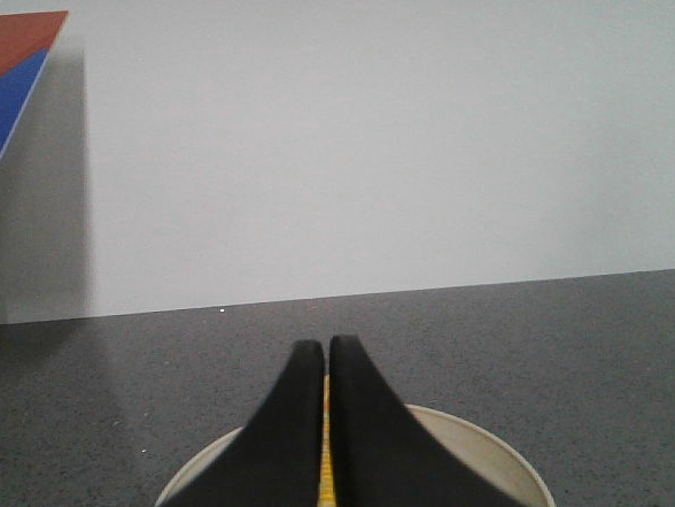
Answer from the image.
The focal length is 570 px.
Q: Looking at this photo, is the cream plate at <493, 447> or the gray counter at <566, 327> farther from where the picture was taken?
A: gray counter
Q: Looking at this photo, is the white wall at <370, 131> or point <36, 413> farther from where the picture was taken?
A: white wall at <370, 131>
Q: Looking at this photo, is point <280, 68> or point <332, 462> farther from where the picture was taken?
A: point <280, 68>
